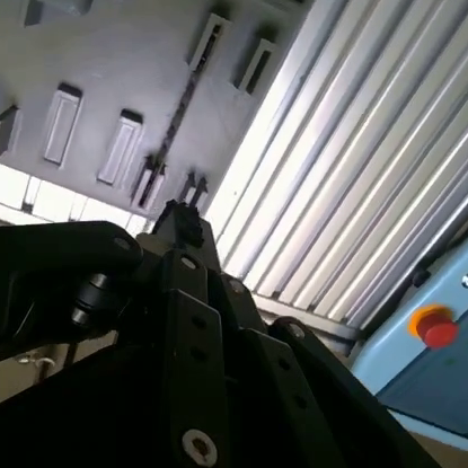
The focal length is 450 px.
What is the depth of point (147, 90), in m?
0.317
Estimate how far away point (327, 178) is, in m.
0.362
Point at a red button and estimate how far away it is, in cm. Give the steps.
Position in the image: (436, 330)
Edge pixels: (424, 317), (450, 343)
Size in pixels = √((450 − 424)² + (343 − 317)²) = 37 px
Physical size ≈ 3.0 cm
Distance from the camera = focal length × physical size / size in pixels = 450 × 3.0 / 37 = 36.5 cm
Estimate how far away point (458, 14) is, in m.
0.301
